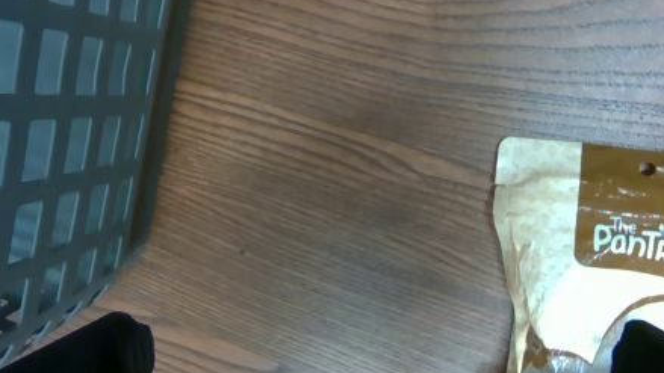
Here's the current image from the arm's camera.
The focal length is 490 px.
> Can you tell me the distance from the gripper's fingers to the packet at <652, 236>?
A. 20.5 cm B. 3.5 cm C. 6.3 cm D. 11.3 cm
A
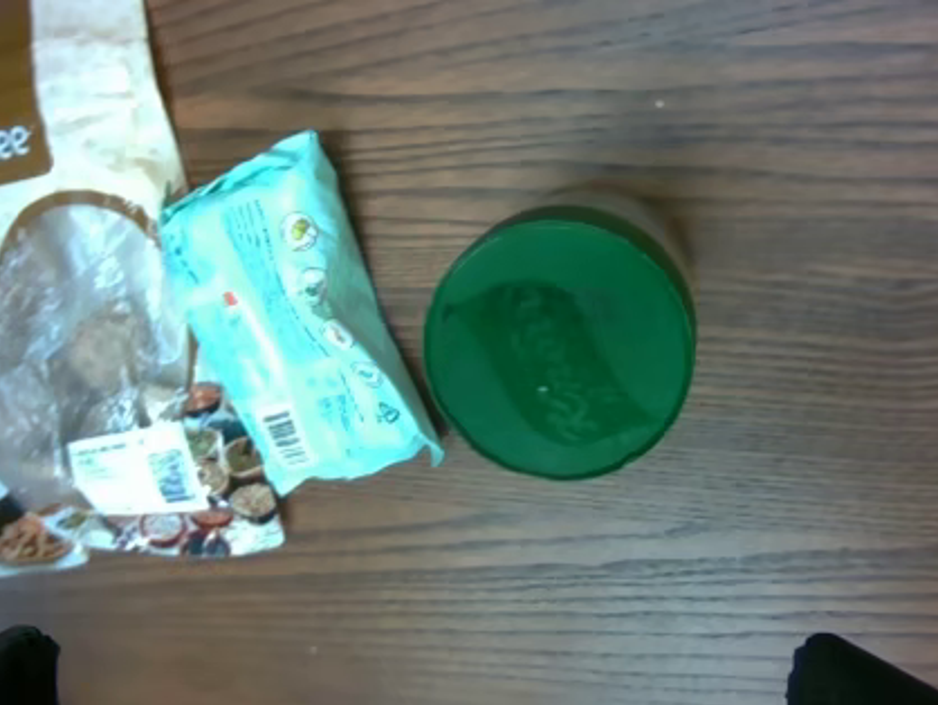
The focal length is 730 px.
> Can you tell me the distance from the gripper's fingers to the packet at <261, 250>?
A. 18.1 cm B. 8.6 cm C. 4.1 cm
A
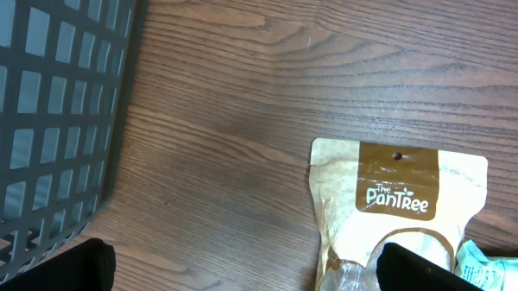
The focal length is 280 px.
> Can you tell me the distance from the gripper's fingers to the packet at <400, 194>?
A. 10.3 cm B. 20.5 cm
B
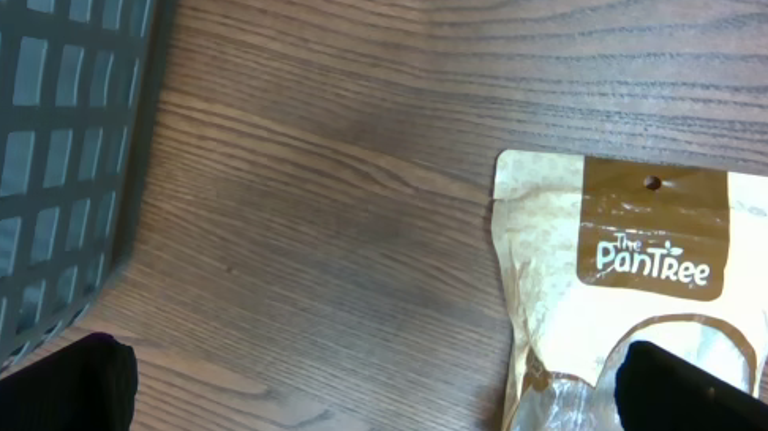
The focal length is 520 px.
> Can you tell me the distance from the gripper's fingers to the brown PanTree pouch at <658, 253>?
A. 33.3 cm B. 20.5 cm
B
